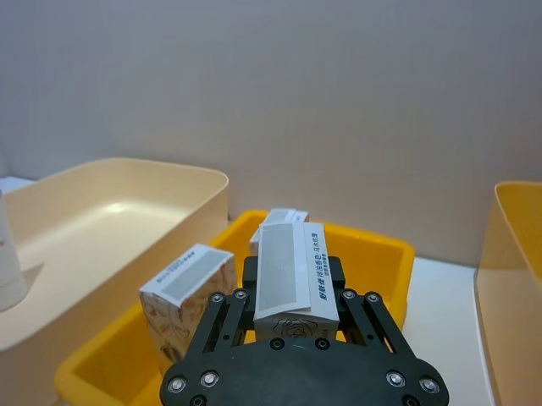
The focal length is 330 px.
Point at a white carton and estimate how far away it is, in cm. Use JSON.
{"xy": [296, 306], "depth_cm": 13.9}
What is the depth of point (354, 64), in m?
0.354
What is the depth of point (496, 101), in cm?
32.2
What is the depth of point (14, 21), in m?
0.507
